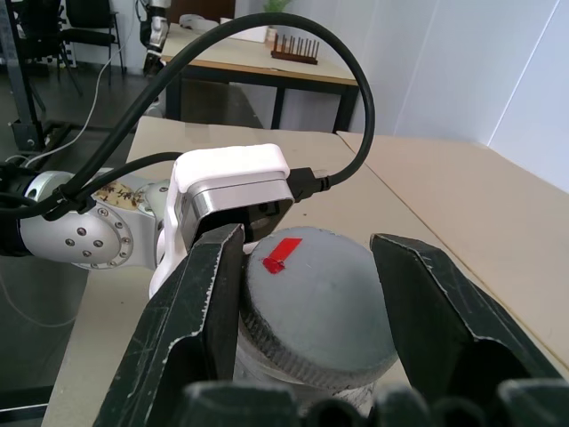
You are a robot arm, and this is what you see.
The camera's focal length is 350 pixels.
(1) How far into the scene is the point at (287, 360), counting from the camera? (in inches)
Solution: 3.2 in.
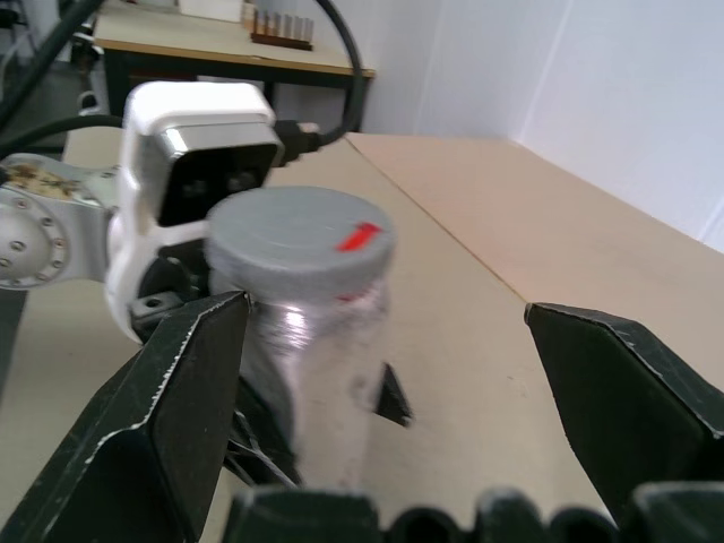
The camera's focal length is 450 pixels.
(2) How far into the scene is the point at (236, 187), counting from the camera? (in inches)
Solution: 6.5 in.
